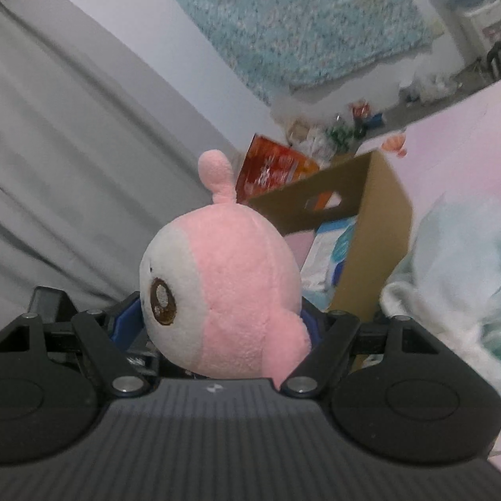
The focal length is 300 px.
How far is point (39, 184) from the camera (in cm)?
118.3
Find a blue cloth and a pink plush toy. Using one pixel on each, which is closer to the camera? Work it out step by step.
Blue cloth: at (281, 37), depth ≈ 143.9 cm
Pink plush toy: at (220, 278), depth ≈ 9.3 cm
Compare the depths: 9.3 < 143.9
Closer to the camera: pink plush toy
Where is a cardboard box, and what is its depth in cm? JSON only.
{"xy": [354, 178], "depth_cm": 39.1}
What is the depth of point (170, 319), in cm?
10.0
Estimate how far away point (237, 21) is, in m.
1.472
